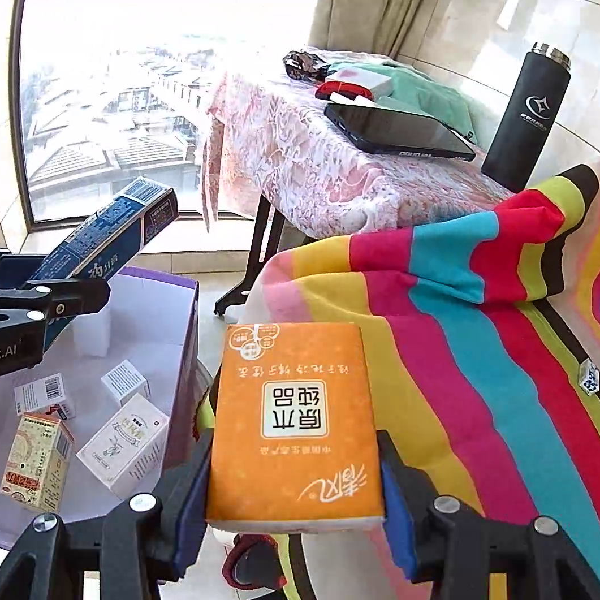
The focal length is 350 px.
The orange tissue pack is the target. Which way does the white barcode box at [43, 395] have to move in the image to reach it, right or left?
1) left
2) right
2)

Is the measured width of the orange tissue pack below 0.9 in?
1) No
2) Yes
1)

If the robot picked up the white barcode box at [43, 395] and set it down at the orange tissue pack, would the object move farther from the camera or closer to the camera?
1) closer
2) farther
1)

